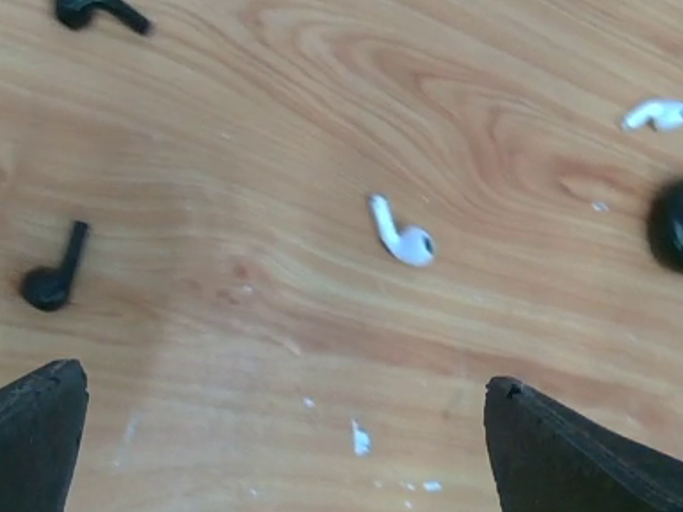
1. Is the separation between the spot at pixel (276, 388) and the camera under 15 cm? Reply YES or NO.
NO
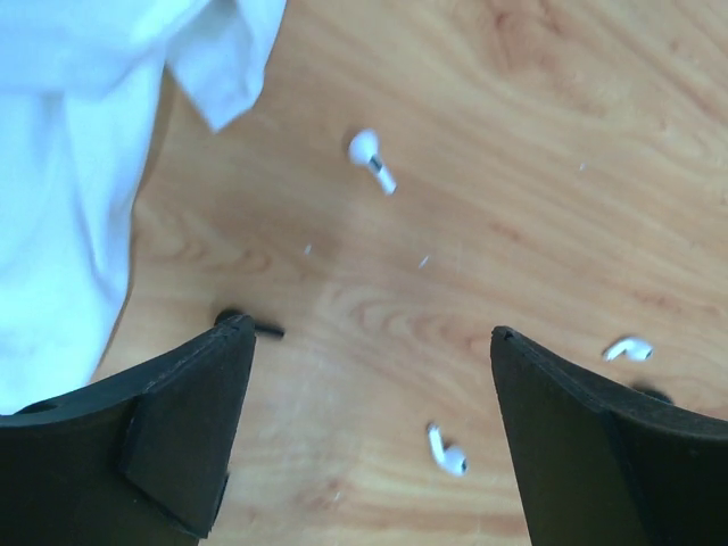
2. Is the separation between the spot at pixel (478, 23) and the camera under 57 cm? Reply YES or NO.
YES
